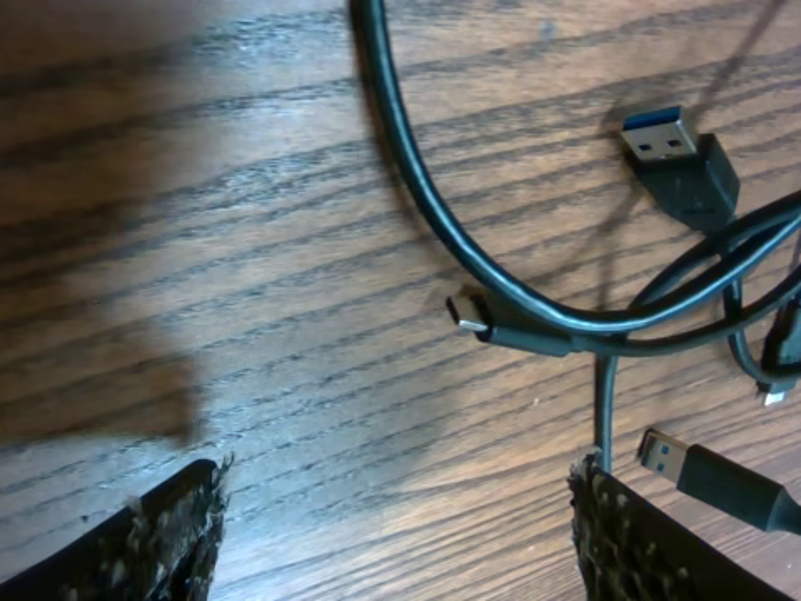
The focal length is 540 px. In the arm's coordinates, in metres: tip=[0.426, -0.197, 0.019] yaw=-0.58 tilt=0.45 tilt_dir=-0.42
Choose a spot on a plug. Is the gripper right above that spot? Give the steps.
Plug: at (678, 159)
Spot straight below the gripper: (349, 414)
Offset right in the picture ≈ 0.069 m
Offset up in the picture ≈ 0.053 m
Picture right, in the arm's axes = (cos(yaw), sin(yaw)) = (cos(-0.58), sin(-0.58)) = (0.836, -0.548)
Picture up, in the arm's axes = (-sin(yaw), cos(yaw)) = (0.548, 0.836)
Move = offset right × picture right + offset up × picture up = 0.069 × (0.836, -0.548) + 0.053 × (0.548, 0.836) = (0.087, 0.006) m
New position = tip + move = (0.426, -0.197) + (0.087, 0.006) = (0.513, -0.191) m
Distance to move = √(0.087² + 0.006²) = 0.087 m
Lined up (within 0.02 m)? 0.087 ≥ 0.02, so no
